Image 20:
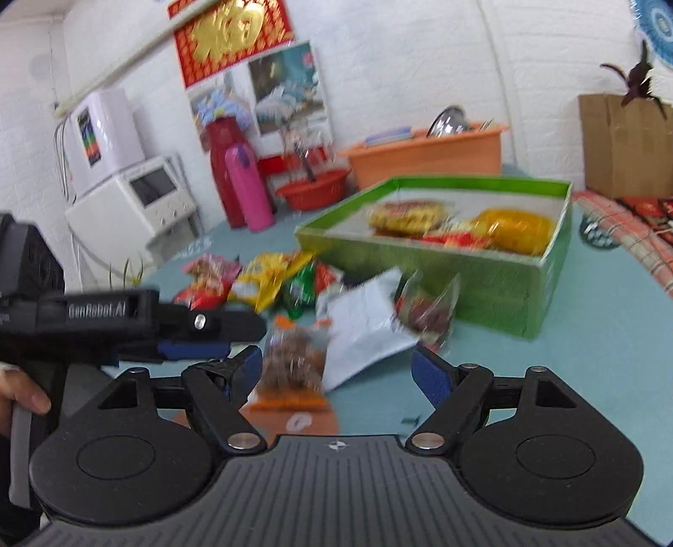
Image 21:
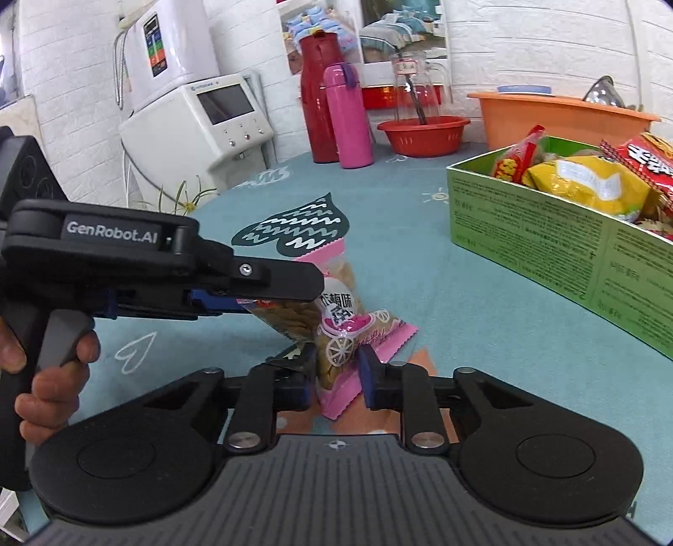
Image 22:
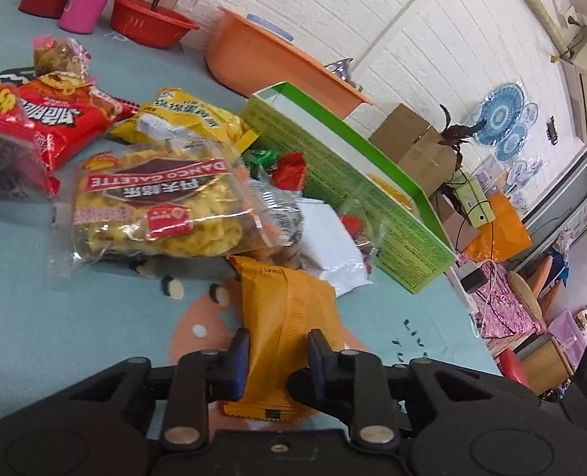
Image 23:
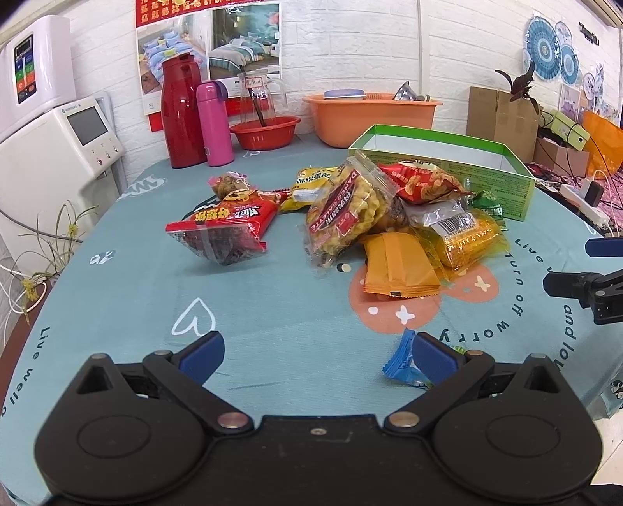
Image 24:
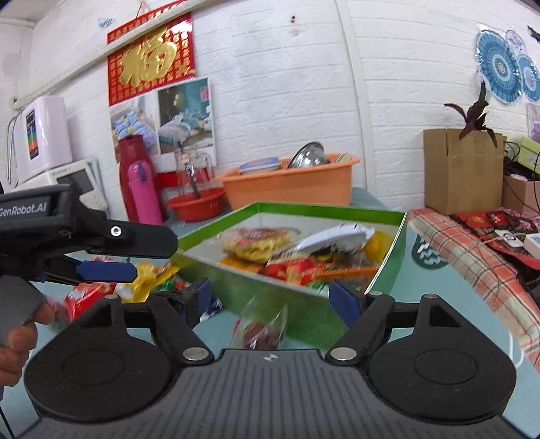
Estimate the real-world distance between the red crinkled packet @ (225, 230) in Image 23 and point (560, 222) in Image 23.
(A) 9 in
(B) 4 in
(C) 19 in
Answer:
(C)
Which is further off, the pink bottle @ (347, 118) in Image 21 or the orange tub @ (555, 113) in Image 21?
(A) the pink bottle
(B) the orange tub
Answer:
(A)
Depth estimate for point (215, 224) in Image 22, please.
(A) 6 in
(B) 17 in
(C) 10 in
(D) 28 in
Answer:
(A)
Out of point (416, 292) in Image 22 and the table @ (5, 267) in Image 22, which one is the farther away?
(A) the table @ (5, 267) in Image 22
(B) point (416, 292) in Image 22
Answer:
(B)
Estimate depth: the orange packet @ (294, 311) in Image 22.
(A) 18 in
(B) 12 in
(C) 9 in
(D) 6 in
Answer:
(D)
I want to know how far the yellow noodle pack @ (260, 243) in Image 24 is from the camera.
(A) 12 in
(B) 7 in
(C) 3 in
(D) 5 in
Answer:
(A)
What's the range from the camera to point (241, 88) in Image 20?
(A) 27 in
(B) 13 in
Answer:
(A)
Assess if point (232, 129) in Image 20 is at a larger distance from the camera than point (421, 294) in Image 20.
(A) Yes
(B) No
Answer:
(A)
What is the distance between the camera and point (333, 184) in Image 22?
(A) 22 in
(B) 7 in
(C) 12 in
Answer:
(C)
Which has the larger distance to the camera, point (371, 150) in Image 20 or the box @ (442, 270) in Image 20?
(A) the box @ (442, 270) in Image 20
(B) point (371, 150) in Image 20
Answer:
(B)
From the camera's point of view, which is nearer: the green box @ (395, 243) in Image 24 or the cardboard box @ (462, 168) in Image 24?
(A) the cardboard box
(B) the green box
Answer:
(B)
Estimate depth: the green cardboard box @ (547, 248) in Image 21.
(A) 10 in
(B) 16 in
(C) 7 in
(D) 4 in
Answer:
(C)
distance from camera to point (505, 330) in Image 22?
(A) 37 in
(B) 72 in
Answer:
(A)
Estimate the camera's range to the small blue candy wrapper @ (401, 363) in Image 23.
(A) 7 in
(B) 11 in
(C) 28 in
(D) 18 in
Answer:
(A)
